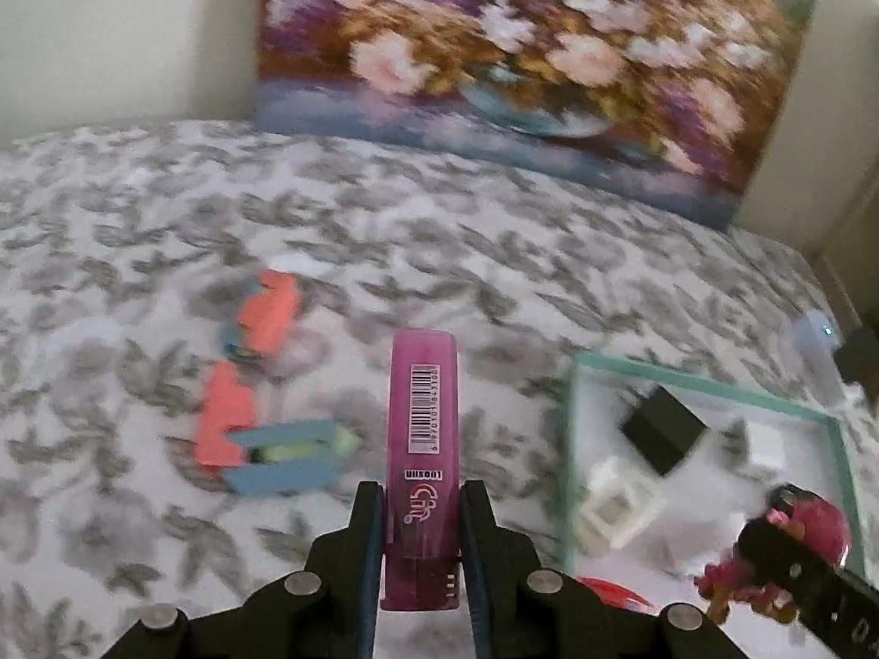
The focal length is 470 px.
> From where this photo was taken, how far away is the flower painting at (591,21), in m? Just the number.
0.337
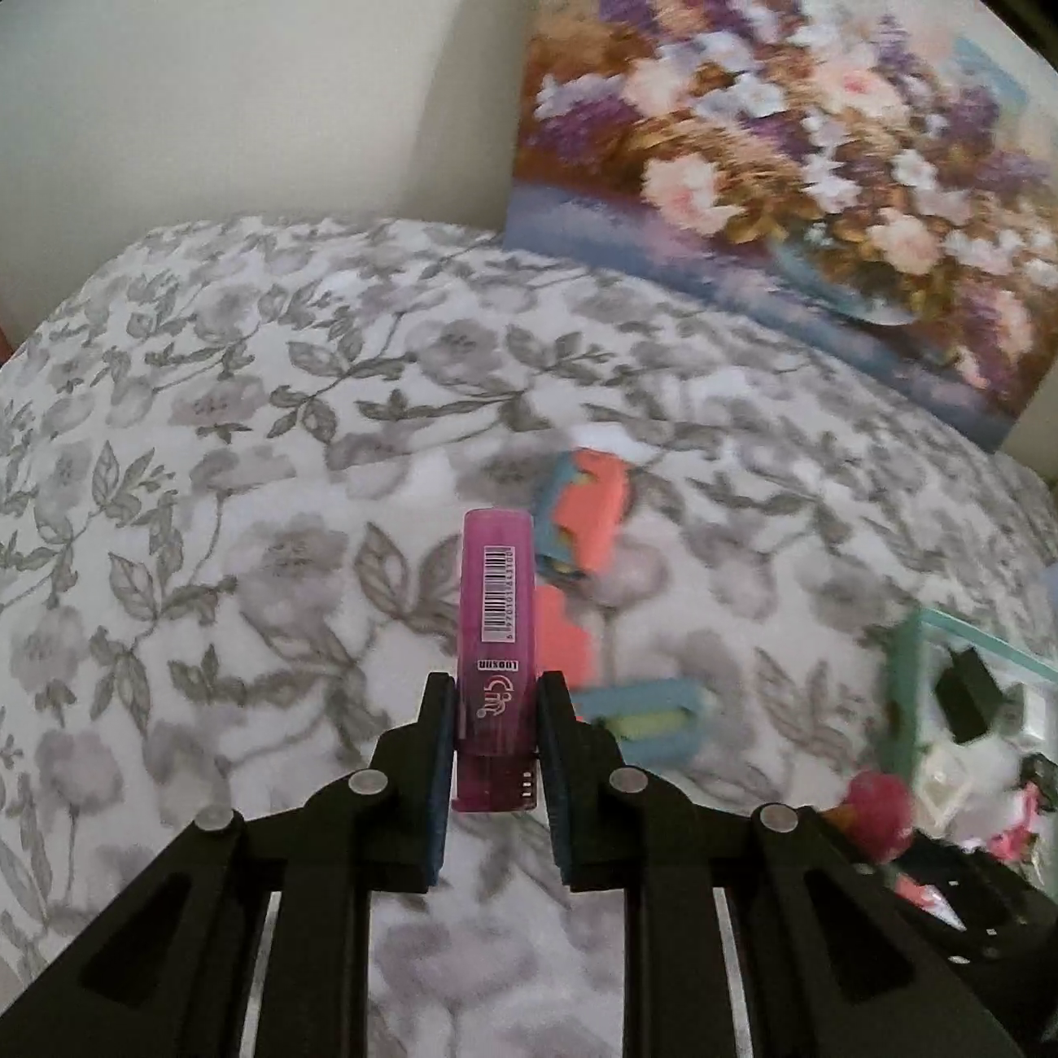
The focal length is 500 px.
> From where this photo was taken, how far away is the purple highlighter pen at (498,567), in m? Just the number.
0.133
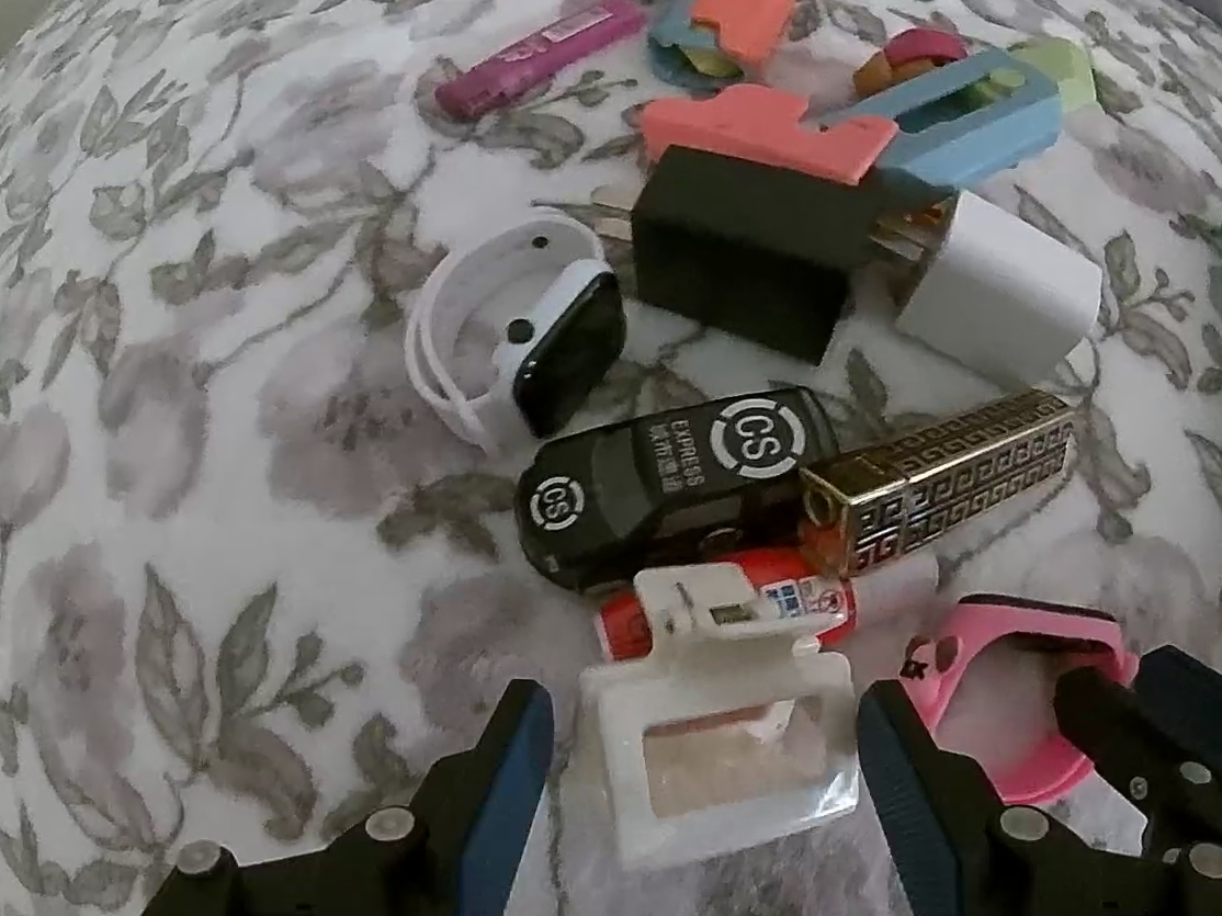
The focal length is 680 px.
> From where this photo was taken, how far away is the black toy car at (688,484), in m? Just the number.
0.130
